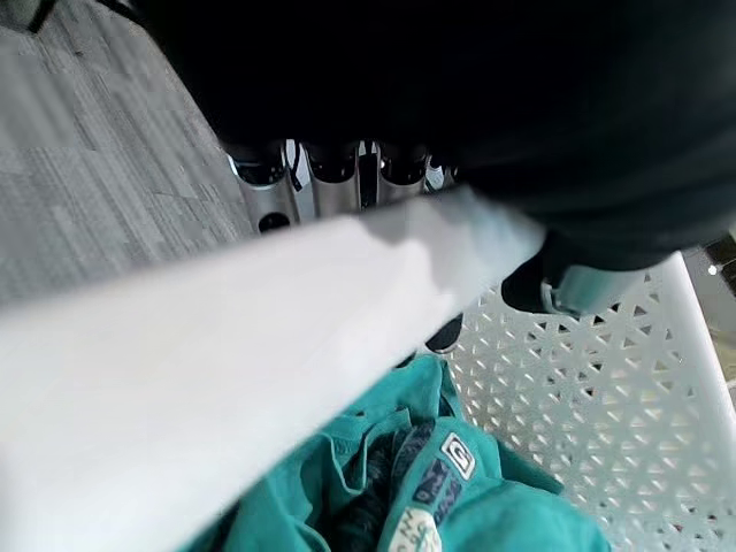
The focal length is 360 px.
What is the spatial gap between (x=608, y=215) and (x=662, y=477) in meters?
0.195

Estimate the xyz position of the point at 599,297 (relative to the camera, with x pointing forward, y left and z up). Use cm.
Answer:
(8.6, -5.3, 0.0)

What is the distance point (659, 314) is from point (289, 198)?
173 millimetres

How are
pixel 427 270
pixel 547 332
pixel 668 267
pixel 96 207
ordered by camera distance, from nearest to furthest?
pixel 427 270, pixel 668 267, pixel 547 332, pixel 96 207

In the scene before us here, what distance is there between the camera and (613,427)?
20.0cm

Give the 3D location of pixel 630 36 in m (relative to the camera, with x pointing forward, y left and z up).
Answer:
(0.042, -0.029, 0.030)

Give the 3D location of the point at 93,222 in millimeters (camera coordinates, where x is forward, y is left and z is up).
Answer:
(857, 678, 176)

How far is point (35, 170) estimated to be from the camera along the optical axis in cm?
80.8

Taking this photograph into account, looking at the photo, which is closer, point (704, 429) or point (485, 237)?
point (485, 237)

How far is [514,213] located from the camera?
0.259ft

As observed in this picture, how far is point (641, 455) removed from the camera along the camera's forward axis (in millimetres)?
192

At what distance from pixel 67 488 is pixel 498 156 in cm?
7.8

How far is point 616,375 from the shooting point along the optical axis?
191 mm

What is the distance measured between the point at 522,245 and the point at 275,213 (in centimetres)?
6.7

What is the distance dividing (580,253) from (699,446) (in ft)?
0.549

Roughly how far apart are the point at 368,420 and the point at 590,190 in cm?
15.6

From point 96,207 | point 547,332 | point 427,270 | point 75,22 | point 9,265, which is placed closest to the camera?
point 427,270

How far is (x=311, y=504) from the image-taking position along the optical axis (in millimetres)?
151

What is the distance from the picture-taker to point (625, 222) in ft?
0.213

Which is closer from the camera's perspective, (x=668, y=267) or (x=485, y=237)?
(x=485, y=237)

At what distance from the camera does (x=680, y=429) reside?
0.573ft

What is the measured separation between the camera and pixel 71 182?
2.851 feet

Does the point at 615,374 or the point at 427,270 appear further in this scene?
the point at 615,374
